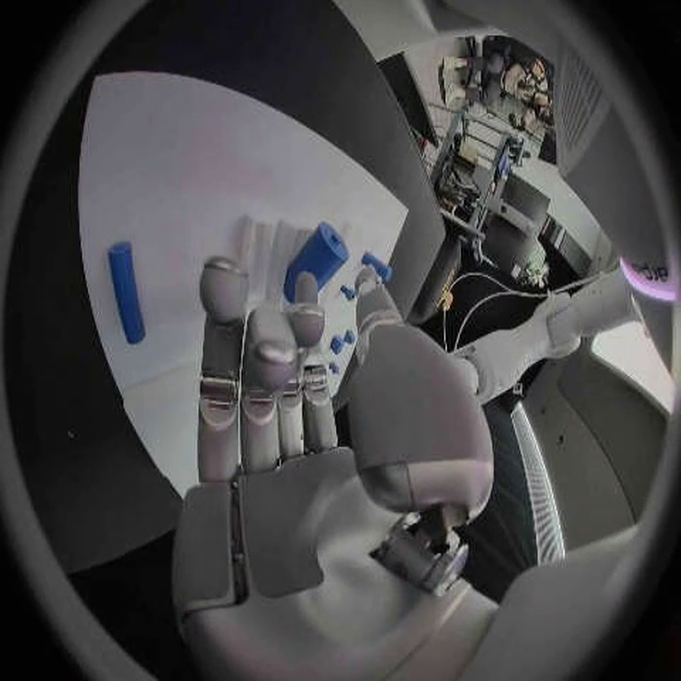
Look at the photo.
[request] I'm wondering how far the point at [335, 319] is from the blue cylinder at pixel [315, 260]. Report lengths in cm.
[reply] ~14.9 cm.
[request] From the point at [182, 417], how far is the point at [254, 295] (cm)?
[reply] ~12.8 cm.
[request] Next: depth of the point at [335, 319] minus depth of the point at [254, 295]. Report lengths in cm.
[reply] ~13.6 cm.
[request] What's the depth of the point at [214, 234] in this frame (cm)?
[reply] ~11.2 cm.
